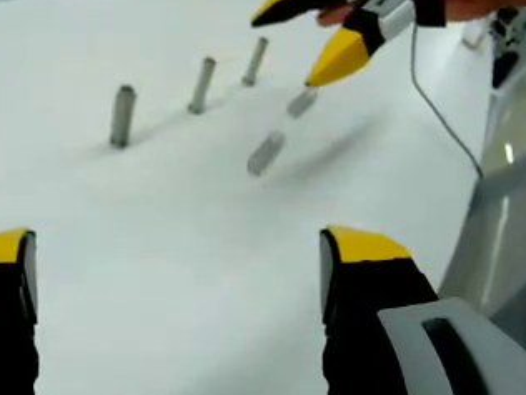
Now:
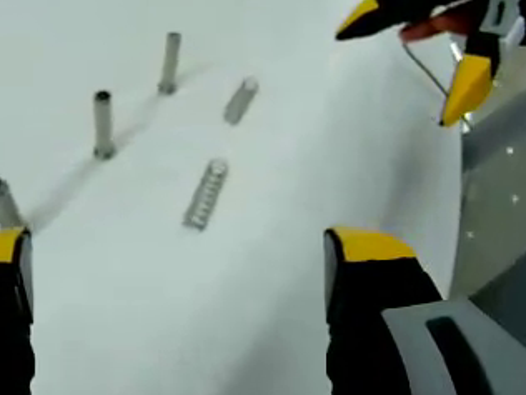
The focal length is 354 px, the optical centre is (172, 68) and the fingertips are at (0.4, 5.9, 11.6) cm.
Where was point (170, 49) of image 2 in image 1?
[258, 50]
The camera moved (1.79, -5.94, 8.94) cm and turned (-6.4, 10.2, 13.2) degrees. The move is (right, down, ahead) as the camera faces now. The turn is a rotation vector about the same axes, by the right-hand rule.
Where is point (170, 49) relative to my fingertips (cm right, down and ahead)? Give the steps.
Same point in image 1: (258, 50)
Lens distortion: small
Without the rotation = (258, 50) rotated by (6.4, -10.2, -13.2) degrees = (184, -1)
Disparity in y = -1 - 49 = -50 px
Pixels from centre = -1 - 68 = -69 px
Depth = (focal length × move down - pixels from centre × move ahead) / disparity = (354 × (-5.94) - (-69) × 8.94) / (-50) = (-2102.76 - (-616.86)) / (-50) = -1485.9 / (-50) = 29.7 cm
Right of the camera = (x - centre x) × depth / focal length = (170 - 172) × 29.7 / 354 = -0.2 cm
Down from the camera = (y - centre y) × depth / focal length = (49 - 68) × 29.7 / 354 = -1.6 cm
From the fingertips = (right, down, depth) - fingertips = (-0.2, -1.6, 29.7) - (0.4, 5.9, 11.6) = (-0.6, -7.5, 18.1) cm
Would closing now pinch that exact spot? no
